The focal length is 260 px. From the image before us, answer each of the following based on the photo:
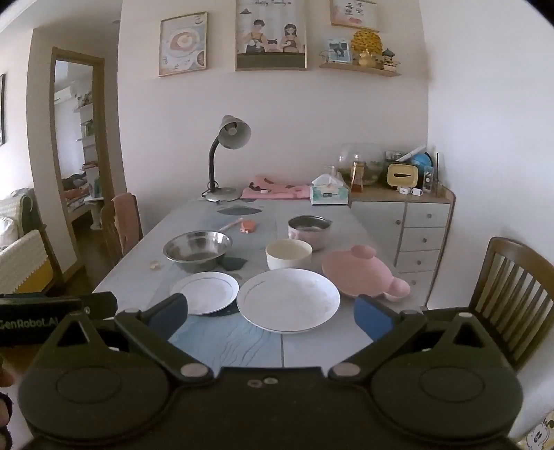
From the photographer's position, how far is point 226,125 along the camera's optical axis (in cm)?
106.2

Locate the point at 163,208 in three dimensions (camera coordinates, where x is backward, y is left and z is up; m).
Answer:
(-1.500, 0.671, 0.165)

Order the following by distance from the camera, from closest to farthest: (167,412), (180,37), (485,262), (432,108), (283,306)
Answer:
(167,412), (283,306), (485,262), (180,37), (432,108)

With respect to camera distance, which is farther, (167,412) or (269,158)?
(269,158)

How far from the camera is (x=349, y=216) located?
995 mm

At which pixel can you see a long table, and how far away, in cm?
(139, 273), 63.9 cm

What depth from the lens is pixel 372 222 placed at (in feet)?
3.799

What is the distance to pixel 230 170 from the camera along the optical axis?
4.636 ft

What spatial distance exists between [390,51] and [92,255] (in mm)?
3100

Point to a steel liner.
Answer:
(309, 230)

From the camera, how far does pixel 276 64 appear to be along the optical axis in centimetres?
115.5

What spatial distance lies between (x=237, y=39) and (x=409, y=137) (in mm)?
1138

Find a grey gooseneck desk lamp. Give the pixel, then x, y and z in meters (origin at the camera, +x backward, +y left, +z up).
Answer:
(235, 136), at (-1.052, 0.154, 0.428)

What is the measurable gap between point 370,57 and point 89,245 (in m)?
3.231

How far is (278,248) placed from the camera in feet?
2.178

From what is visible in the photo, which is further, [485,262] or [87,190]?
[87,190]

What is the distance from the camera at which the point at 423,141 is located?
1310 millimetres

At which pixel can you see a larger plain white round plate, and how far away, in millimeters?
(288, 299), 543 millimeters

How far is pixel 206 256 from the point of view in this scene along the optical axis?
27.85 inches

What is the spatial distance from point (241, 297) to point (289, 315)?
102 mm

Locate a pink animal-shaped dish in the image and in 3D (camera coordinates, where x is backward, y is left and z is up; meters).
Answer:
(364, 273), at (-0.597, -0.227, -0.093)

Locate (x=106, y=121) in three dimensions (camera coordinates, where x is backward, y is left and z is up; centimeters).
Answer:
(-232.1, 190.6, 132.0)

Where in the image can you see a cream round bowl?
(288, 254)
